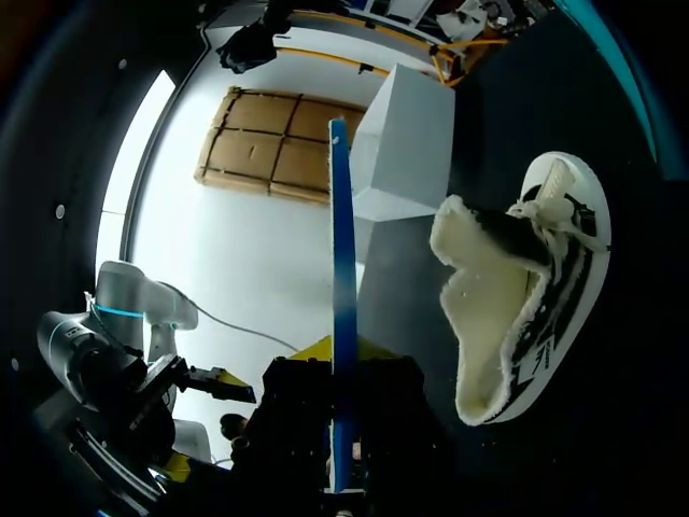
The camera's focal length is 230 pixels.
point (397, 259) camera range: 0.5 m
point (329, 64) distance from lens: 1.5 m
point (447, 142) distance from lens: 0.4 m
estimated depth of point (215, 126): 1.3 m
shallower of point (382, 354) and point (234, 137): Point (382, 354)
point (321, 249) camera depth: 1.6 m
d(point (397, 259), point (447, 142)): 0.3 m
